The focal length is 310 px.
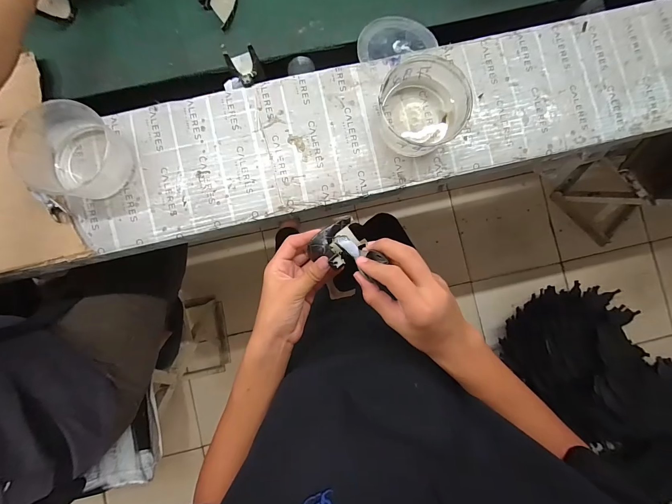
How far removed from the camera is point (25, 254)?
457 mm

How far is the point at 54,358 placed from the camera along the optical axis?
1.564 feet

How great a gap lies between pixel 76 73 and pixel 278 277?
1.503ft

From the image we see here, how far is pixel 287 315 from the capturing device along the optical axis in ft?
1.170

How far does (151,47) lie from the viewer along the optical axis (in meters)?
0.478

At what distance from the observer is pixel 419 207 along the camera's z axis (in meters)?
1.325

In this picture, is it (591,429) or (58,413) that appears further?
(591,429)

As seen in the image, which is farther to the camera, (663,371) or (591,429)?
(663,371)

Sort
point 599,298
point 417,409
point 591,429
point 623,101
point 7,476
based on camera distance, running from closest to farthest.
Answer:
point 417,409, point 7,476, point 623,101, point 591,429, point 599,298

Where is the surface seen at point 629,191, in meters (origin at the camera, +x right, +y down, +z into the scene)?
(1.053, -0.217, 1.114)

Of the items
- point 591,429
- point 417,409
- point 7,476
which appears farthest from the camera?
point 591,429

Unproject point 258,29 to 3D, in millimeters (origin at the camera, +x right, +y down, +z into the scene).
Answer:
(-121, -346, 483)

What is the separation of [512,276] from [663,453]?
35.56 inches

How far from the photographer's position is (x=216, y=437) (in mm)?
376

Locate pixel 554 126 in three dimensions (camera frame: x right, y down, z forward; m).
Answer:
(0.327, -0.188, 0.464)

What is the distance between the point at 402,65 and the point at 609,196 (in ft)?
4.129

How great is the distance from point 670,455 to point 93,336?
1.993m

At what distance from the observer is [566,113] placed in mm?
466

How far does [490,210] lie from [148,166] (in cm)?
128.2

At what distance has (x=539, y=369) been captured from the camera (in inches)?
44.54

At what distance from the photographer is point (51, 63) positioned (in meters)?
0.470

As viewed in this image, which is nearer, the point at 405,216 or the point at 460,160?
the point at 460,160

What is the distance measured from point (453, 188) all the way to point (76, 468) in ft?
4.544
